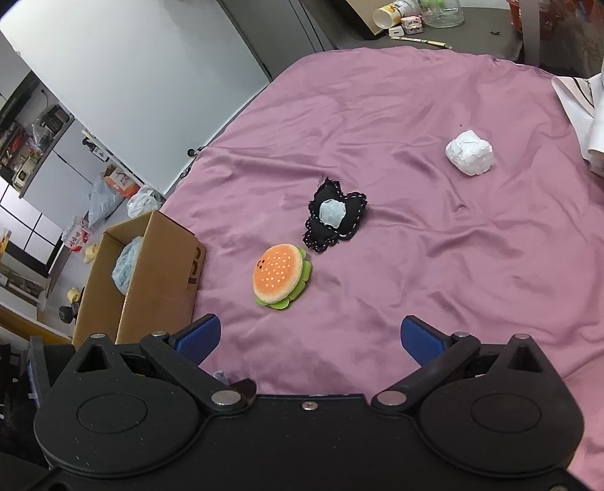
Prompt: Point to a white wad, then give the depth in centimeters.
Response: (470, 151), 22.3 centimeters

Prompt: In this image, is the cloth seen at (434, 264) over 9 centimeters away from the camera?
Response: Yes

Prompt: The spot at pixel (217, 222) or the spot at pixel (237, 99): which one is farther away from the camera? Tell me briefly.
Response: the spot at pixel (237, 99)

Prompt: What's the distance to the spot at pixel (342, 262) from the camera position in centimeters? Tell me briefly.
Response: About 25.4 centimeters.

